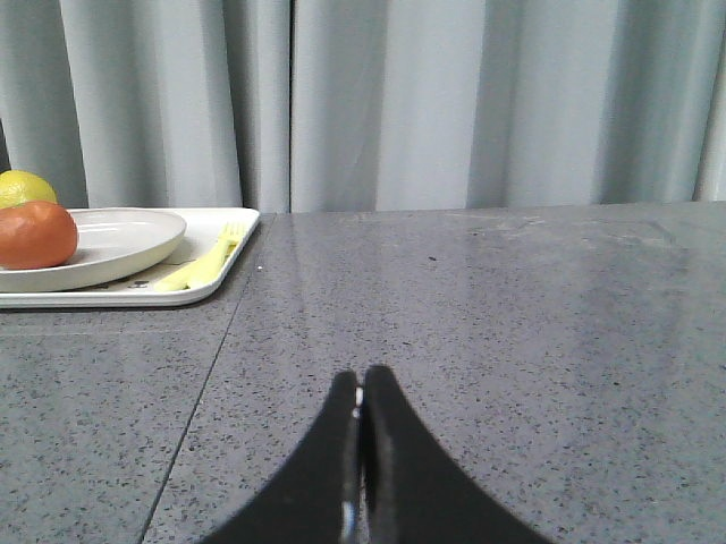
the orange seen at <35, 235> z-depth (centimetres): 47.2
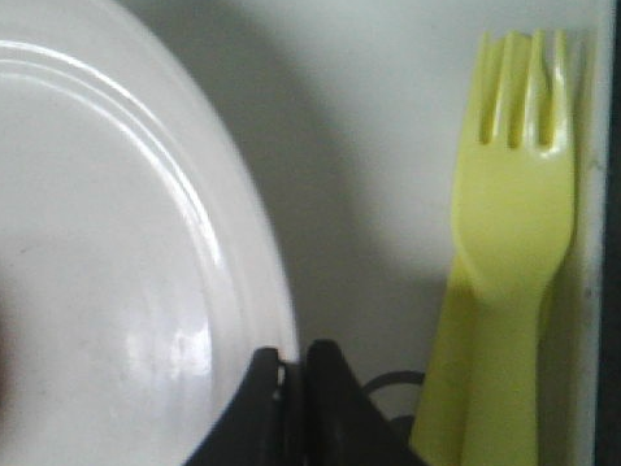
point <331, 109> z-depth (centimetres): 16.8
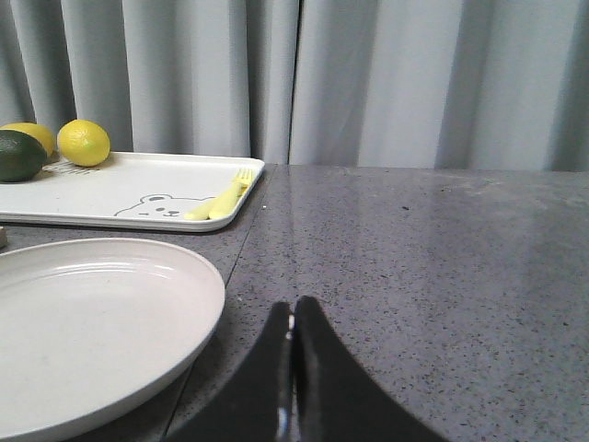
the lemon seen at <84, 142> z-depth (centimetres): 62.2
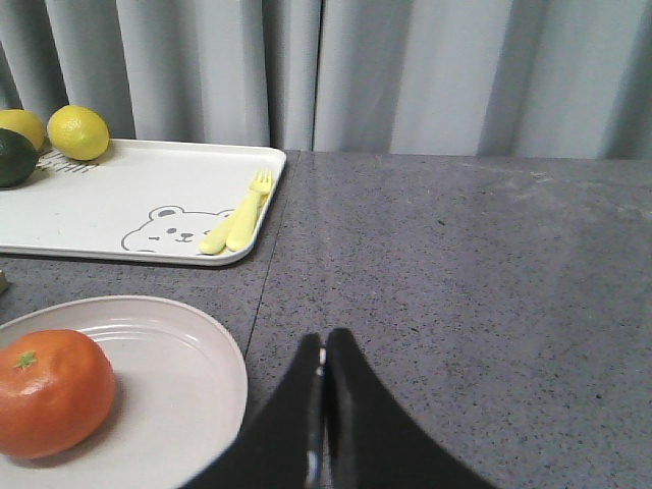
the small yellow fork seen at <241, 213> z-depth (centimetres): 51.0
